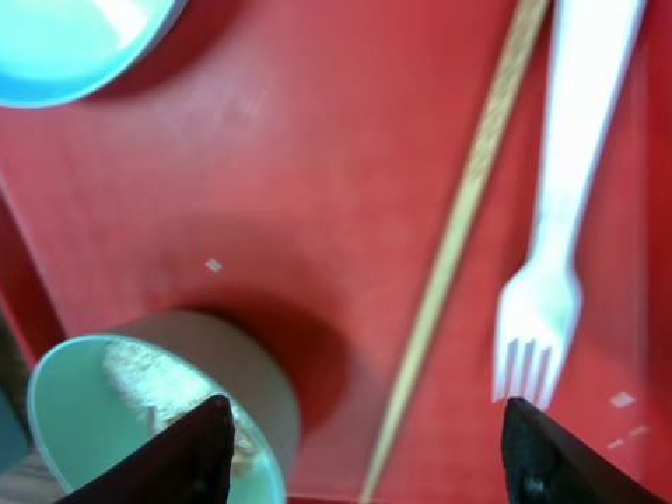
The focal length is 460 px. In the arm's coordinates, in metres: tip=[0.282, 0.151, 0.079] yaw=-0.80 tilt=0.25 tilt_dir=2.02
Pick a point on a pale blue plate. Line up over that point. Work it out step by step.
Pale blue plate: pixel (21, 53)
Going straight down, the gripper lands at: (422, 265)
Gap right in the picture ≈ -0.165 m
Gap up in the picture ≈ 0.078 m
Picture right, in the arm's axes = (cos(yaw), sin(yaw)) = (cos(-0.80), sin(-0.80)) = (0.697, -0.717)
Picture up, in the arm's axes = (-sin(yaw), cos(yaw)) = (0.717, 0.697)
Move = gap right · picture right + gap up · picture up = -0.165 · (0.697, -0.717) + 0.078 · (0.717, 0.697) = (-0.059, 0.173) m
New position = tip + move = (0.282, 0.151) + (-0.059, 0.173) = (0.223, 0.324) m
Length of the move = √((-0.059)² + 0.173²) = 0.183 m
Lined up before the move (within 0.02 m)? 0.183 ≥ 0.02, so no
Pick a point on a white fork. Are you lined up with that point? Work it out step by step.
White fork: pixel (597, 25)
Going straight down, the gripper lands at: (422, 265)
Gap right in the picture ≈ 0.048 m
Gap up in the picture ≈ 0.082 m
Picture right, in the arm's axes = (cos(yaw), sin(yaw)) = (cos(-0.80), sin(-0.80)) = (0.697, -0.717)
Picture up, in the arm's axes = (-sin(yaw), cos(yaw)) = (0.717, 0.697)
Move = gap right · picture right + gap up · picture up = 0.048 · (0.697, -0.717) + 0.082 · (0.717, 0.697) = (0.092, 0.023) m
New position = tip + move = (0.282, 0.151) + (0.092, 0.023) = (0.374, 0.174) m
Length of the move = √(0.092² + 0.023²) = 0.095 m
Lined up (within 0.02 m)? 0.095 ≥ 0.02, so no
